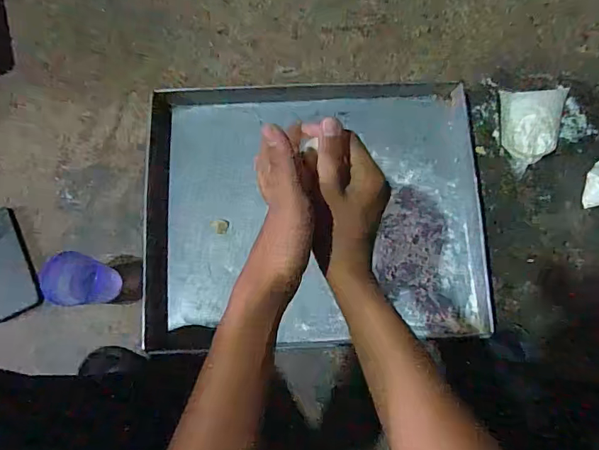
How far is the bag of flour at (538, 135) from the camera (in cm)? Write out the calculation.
Edge pixels: (520, 91), (520, 174)
Physical size ≈ 13.7 cm
Apparent size = 174 − 91 = 83 px
Focal length ≈ 460 px
Depth = focal length × physical size / apparent size = 460 × 13.7 / 83 = 75.9 cm
